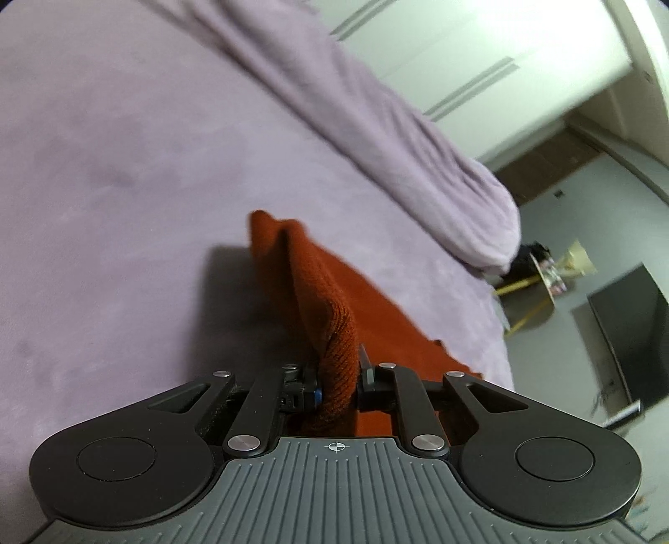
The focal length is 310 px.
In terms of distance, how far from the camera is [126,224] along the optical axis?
0.190 m

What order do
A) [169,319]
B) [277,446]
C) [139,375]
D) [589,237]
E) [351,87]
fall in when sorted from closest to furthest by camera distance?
[277,446]
[139,375]
[169,319]
[351,87]
[589,237]

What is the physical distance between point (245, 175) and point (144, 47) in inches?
10.59

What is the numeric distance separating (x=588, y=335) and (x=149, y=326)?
7.947 feet

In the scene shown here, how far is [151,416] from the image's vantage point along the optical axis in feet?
0.209

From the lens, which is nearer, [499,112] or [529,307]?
[499,112]

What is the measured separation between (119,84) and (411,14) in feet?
6.342

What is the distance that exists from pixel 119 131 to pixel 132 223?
10.7cm

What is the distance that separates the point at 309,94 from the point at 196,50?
0.751 ft

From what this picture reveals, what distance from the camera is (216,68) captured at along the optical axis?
403 mm

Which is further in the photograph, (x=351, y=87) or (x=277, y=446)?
(x=351, y=87)

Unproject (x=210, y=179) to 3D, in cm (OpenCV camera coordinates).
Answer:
(-12.4, -9.6, 28.1)

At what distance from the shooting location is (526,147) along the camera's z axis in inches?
126.92

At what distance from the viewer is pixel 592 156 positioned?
2387 millimetres

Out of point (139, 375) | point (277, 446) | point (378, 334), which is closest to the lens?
point (277, 446)

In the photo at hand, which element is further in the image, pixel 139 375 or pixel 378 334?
pixel 378 334

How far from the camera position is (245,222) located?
0.291m

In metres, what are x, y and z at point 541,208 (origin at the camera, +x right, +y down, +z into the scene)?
(2.106, -0.709, 2.656)

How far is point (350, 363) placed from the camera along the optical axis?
0.376ft

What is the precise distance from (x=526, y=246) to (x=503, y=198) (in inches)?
67.92

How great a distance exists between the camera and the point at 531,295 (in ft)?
7.188

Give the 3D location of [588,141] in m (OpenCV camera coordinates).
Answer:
(2.957, -1.591, 2.515)

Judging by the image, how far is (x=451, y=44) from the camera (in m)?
1.469
